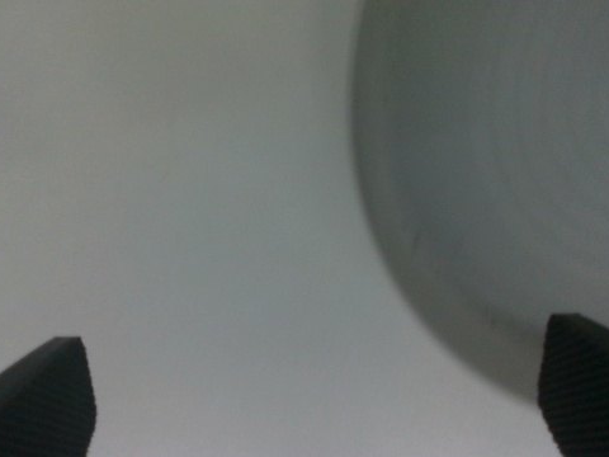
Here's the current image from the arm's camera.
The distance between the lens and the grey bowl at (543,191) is 16.5 centimetres.
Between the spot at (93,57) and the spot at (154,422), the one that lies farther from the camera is the spot at (154,422).
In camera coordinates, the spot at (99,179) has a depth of 15.9 centimetres.
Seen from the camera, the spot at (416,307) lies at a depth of 17.4 centimetres.
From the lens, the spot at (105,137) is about 15.6 centimetres away.
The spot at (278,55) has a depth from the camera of 15.3 centimetres.
